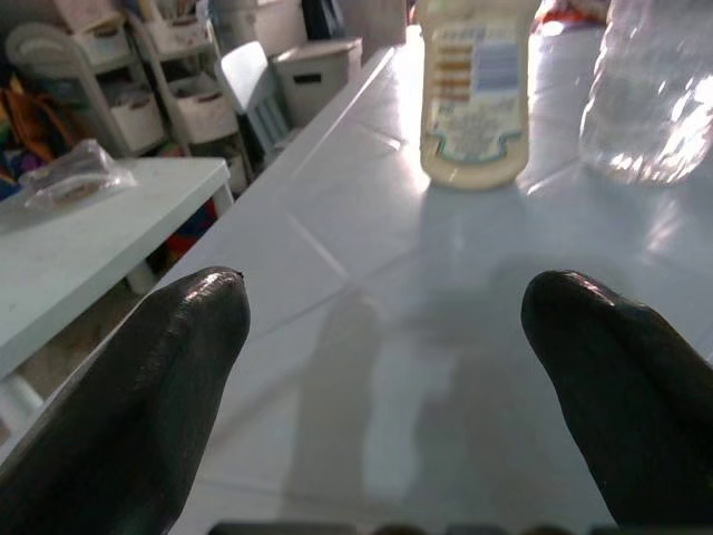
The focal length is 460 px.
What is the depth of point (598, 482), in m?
0.08
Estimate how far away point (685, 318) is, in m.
0.16
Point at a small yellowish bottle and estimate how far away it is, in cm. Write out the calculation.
Position in the image: (475, 90)
Opposite edges: (421, 95), (527, 95)
Apparent size = 527 - 421 = 106 px
True size ≈ 5.4 cm
Distance from the camera = focal length × true size / apparent size = 460 × 5.4 / 106 = 23.4 cm
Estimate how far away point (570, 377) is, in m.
0.09
